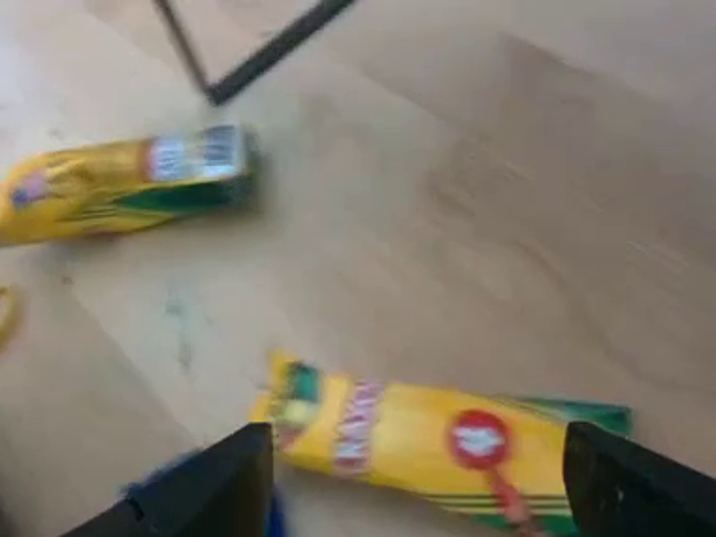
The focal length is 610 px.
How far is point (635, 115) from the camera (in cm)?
20.6
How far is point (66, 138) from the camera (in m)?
0.264
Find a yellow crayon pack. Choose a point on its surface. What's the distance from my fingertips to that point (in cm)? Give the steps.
Where the fingertips would meet: at (416, 445), depth ≈ 10.9 cm
Yellow crayon pack: at (117, 187), depth ≈ 21.0 cm
Forward = object depth - fingertip depth = 21.0 - 10.9 = 10.1 cm
Right of the fingertips ≈ -9.3 cm
Down from the fingertips ≈ -7.2 cm
Distance = sqrt(forward^2 + right^2 + down^2) = sqrt(10.1^2 + (-9.3)^2 + (-7.2)^2) = 15.5 cm
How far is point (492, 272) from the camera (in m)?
0.189
